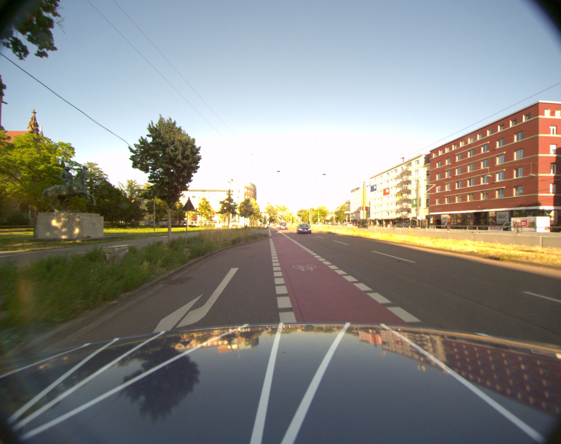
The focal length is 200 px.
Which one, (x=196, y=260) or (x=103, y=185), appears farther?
(x=103, y=185)

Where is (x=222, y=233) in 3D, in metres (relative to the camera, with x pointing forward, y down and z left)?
(17.91, 0.85, 5.38)

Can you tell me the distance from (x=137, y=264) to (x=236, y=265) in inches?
131

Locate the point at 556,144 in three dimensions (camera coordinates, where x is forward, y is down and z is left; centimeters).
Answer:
(3128, -1258, -4368)

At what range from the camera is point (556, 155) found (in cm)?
3121

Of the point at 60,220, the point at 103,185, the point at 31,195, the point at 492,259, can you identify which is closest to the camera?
the point at 492,259

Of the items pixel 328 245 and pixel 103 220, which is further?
pixel 103 220

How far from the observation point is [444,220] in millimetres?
47633

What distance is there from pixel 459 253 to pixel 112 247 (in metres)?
17.9

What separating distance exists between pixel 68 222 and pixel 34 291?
43.3ft

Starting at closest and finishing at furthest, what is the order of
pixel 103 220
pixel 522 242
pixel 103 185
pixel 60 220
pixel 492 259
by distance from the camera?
pixel 492 259, pixel 522 242, pixel 60 220, pixel 103 220, pixel 103 185

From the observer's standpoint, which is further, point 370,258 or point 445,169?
point 445,169

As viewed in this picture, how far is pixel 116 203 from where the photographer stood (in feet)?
156

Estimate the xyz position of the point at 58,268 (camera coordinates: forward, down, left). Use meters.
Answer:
(4.86, 1.10, 5.51)

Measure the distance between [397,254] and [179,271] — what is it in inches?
377

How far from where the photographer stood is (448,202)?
154 feet

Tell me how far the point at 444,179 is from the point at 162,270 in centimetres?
6109

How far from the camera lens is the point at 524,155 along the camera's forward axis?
32.7 meters

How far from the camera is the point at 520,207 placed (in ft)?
109

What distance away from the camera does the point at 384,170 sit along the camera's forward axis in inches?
2853

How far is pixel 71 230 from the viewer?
13.0 m

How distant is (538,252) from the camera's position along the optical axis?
8964 mm

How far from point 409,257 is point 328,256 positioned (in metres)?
3.58
